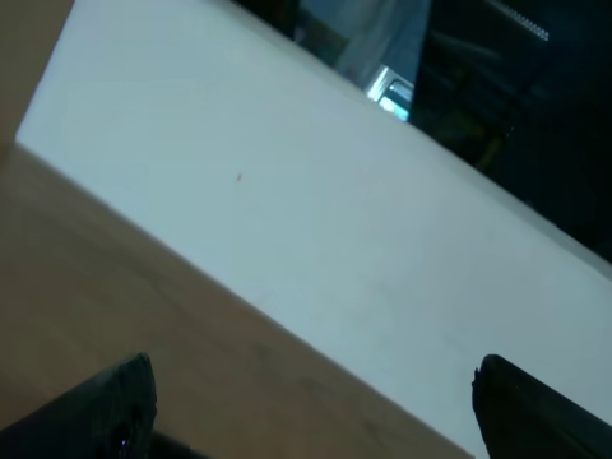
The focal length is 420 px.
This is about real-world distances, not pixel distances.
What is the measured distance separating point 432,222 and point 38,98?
0.636 meters

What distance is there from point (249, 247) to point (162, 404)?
0.286 metres

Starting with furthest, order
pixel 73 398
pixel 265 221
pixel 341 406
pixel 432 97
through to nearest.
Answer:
pixel 432 97, pixel 265 221, pixel 341 406, pixel 73 398

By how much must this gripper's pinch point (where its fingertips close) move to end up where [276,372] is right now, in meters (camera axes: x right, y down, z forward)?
(-0.042, 0.161, 0.468)

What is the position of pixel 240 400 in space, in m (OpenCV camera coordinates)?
(-0.076, 0.199, 0.480)

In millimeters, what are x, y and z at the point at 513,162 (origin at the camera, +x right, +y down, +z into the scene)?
(384, -124, 755)

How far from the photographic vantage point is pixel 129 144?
64.5cm

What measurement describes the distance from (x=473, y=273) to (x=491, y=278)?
2.8 centimetres

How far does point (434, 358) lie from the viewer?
0.654 m

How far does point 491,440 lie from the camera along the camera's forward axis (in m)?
0.086

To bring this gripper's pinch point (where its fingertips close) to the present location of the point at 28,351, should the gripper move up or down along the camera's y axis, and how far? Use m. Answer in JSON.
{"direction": "down", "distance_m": 0.078}

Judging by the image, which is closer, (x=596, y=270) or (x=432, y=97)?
(x=596, y=270)

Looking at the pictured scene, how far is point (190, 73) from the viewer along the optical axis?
0.608 m

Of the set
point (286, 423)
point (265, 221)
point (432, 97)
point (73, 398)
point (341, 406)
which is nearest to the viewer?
point (73, 398)

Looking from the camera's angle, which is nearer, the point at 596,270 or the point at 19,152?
the point at 596,270

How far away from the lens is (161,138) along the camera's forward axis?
635 mm

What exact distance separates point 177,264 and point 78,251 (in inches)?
5.87

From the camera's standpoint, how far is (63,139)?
2.165 ft

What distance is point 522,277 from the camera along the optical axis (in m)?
0.609

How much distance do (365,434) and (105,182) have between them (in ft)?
1.788

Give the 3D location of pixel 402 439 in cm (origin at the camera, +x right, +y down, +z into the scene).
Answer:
(14.1, 30.7, 60.0)

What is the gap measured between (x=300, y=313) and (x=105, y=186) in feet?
1.220

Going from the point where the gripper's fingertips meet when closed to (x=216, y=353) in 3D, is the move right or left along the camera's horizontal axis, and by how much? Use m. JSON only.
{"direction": "left", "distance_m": 0.115}

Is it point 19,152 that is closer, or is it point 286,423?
point 286,423

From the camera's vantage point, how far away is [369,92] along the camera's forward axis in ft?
2.143

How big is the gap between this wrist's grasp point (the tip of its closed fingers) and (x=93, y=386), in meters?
0.045

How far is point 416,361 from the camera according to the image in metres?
0.660
